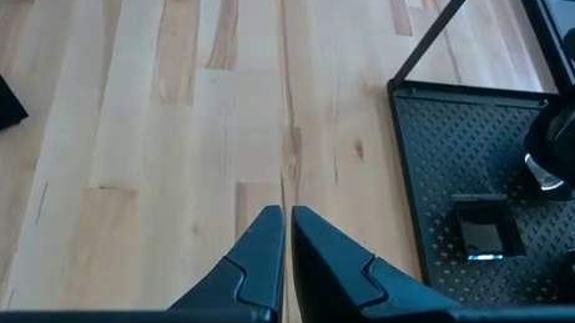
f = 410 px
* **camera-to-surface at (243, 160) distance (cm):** 39.0
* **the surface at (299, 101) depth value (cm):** 43.5
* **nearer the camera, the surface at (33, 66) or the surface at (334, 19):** surface at (33, 66)
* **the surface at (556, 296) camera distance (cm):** 40.0
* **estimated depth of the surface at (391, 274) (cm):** 7.0
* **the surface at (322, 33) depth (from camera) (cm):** 48.5
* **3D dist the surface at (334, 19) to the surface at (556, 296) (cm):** 37.2
